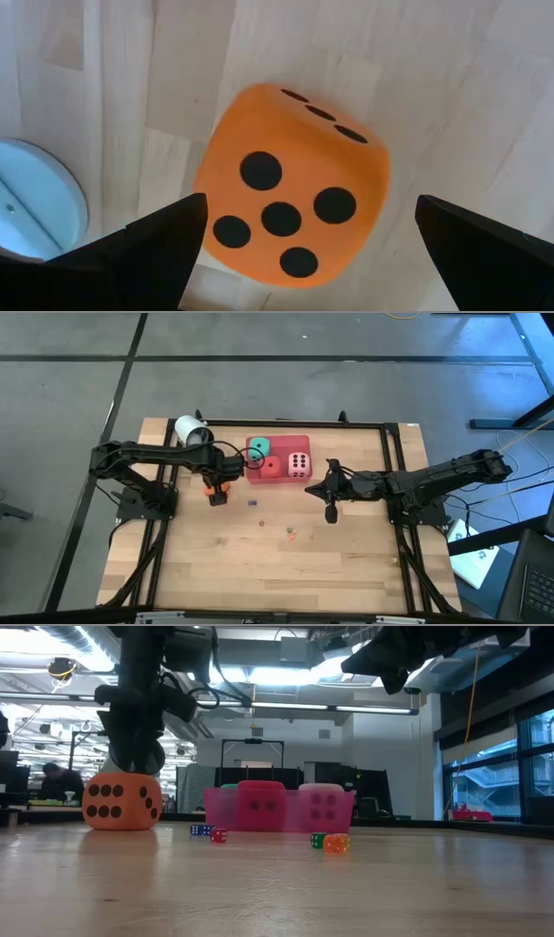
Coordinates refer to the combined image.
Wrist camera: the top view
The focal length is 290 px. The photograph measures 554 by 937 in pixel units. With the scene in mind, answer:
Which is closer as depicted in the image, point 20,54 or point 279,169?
point 279,169

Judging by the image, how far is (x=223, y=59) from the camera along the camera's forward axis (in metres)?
0.166

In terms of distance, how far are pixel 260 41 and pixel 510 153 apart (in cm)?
15.9

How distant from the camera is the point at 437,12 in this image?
0.145 meters

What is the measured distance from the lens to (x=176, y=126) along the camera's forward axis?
0.184 m

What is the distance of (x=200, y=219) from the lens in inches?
3.94

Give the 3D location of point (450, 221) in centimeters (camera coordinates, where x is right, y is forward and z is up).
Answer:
(5.3, 8.6, -2.0)

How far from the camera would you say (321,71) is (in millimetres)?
162

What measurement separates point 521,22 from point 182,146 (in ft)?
0.657

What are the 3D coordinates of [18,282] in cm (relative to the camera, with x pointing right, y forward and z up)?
(-3.6, 4.0, -1.8)

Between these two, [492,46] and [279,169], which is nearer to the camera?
[279,169]

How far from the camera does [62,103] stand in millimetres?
187

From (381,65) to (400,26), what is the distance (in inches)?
0.82

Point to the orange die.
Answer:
[293,207]

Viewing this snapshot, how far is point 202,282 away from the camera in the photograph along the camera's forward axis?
0.228 metres

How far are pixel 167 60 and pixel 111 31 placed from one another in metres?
0.036

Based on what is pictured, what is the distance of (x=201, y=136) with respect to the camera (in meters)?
0.184
